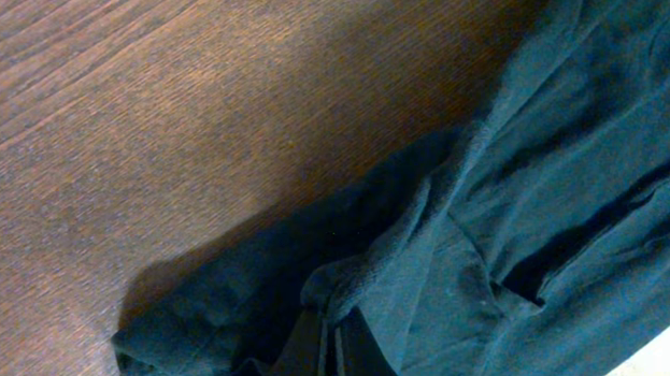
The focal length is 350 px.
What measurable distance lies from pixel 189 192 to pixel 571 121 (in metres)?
0.195

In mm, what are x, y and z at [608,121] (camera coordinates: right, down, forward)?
(145, -35, 183)

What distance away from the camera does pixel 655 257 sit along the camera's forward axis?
0.655 ft

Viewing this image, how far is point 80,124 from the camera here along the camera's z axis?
0.470 feet

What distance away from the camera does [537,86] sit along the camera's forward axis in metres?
0.171

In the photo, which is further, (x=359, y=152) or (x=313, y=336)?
(x=359, y=152)

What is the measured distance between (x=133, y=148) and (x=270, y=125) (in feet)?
0.193

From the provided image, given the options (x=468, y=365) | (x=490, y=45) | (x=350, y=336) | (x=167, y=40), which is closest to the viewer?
(x=350, y=336)

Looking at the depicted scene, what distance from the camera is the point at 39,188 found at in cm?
14.5

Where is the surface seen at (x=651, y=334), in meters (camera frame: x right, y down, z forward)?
(0.192, 0.089, 0.209)

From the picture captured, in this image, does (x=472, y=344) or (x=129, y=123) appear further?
(x=472, y=344)

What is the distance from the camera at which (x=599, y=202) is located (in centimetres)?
19.4

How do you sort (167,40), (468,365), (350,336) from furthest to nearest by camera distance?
1. (468,365)
2. (167,40)
3. (350,336)

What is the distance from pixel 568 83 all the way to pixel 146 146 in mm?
207

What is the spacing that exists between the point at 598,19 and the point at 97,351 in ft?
0.955

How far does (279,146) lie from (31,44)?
103 mm

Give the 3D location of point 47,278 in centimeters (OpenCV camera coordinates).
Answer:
(-12.6, 4.0, 15.1)

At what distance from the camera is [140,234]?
0.510 ft

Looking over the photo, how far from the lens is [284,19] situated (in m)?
0.151

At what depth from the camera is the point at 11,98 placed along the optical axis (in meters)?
0.137

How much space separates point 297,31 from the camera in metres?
0.153

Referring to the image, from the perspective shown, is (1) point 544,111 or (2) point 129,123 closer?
(2) point 129,123

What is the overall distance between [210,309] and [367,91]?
0.408ft
